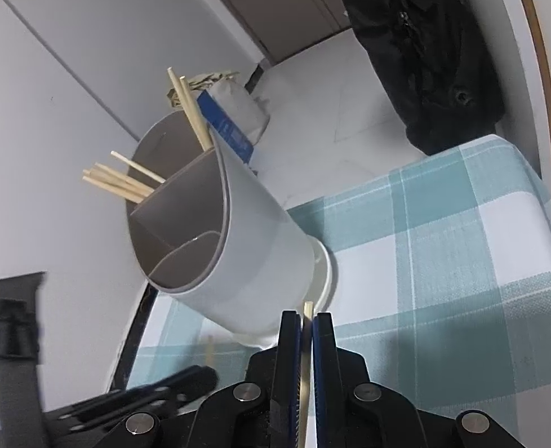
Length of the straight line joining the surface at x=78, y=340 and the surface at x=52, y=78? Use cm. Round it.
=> My estimate is 101cm.
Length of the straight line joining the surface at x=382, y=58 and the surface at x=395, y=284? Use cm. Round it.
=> My estimate is 28cm.
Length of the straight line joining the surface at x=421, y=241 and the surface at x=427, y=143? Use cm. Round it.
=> My estimate is 25cm.
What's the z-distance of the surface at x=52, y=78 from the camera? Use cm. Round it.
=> Depth: 111cm.
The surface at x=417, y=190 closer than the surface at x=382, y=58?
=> Yes.
